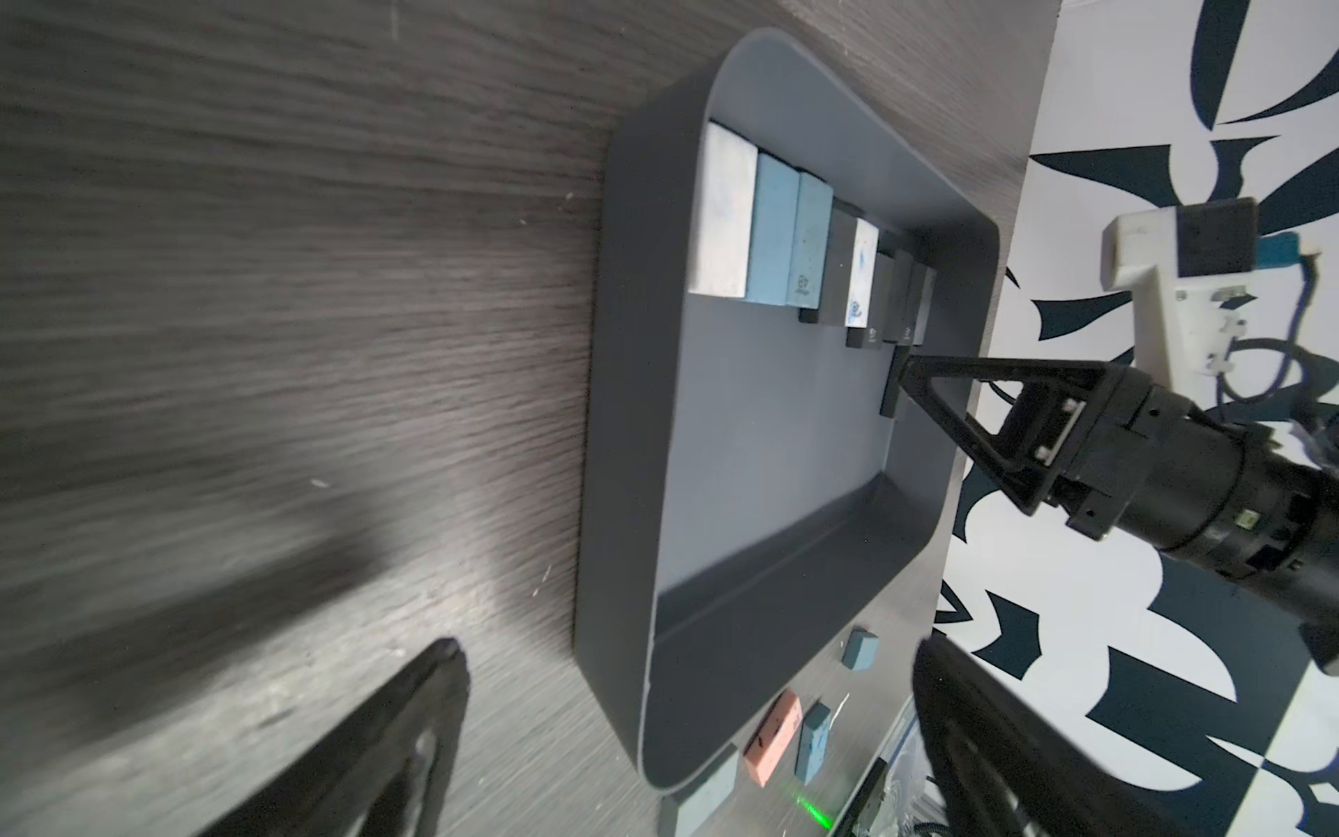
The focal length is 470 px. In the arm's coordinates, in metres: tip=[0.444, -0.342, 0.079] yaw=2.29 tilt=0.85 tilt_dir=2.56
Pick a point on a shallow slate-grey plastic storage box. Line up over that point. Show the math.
Shallow slate-grey plastic storage box: pixel (764, 501)
Going straight down, the gripper lands at: (537, 558)
Offset right in the image ≈ 0.111 m
Offset up in the image ≈ -0.022 m (as if seen from straight overhead; perspective puts the point's pixel above the landing spot)
Image right, in the arm's axes = (cos(yaw), sin(yaw)) = (cos(2.29), sin(2.29)) = (-0.659, 0.752)
Image up, in the arm's axes = (-sin(yaw), cos(yaw)) = (-0.752, -0.659)
Move = offset right × image right + offset up × image up = 0.111 × (-0.659, 0.752) + (-0.022) × (-0.752, -0.659) = (-0.057, 0.098) m
New position = tip + move = (0.444, -0.342) + (-0.057, 0.098) = (0.387, -0.244) m
Distance to move = √((-0.057)² + 0.098²) = 0.113 m
Lined up already (within 0.02 m)? 0.113 ≥ 0.02, so no
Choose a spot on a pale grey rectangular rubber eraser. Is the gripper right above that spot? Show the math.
Pale grey rectangular rubber eraser: pixel (685, 809)
Going straight down, the gripper lands at: (537, 558)
Offset right in the image ≈ 0.059 m
Offset up in the image ≈ -0.148 m
Image right, in the arm's axes = (cos(yaw), sin(yaw)) = (cos(2.29), sin(2.29)) = (-0.659, 0.752)
Image up, in the arm's axes = (-sin(yaw), cos(yaw)) = (-0.752, -0.659)
Move = offset right × image right + offset up × image up = 0.059 × (-0.659, 0.752) + (-0.148) × (-0.752, -0.659) = (0.072, 0.142) m
New position = tip + move = (0.444, -0.342) + (0.072, 0.142) = (0.516, -0.200) m
Distance to move = √(0.072² + 0.142²) = 0.159 m
Lined up (within 0.02 m)? 0.159 ≥ 0.02, so no
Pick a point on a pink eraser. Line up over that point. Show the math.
Pink eraser: pixel (778, 727)
Going straight down, the gripper lands at: (537, 558)
Offset right in the image ≈ 0.139 m
Offset up in the image ≈ -0.171 m
Image right, in the arm's axes = (cos(yaw), sin(yaw)) = (cos(2.29), sin(2.29)) = (-0.659, 0.752)
Image up, in the arm's axes = (-sin(yaw), cos(yaw)) = (-0.752, -0.659)
Move = offset right × image right + offset up × image up = 0.139 × (-0.659, 0.752) + (-0.171) × (-0.752, -0.659) = (0.037, 0.217) m
New position = tip + move = (0.444, -0.342) + (0.037, 0.217) = (0.481, -0.125) m
Distance to move = √(0.037² + 0.217²) = 0.220 m
Lined up already (within 0.02 m)? 0.220 ≥ 0.02, so no
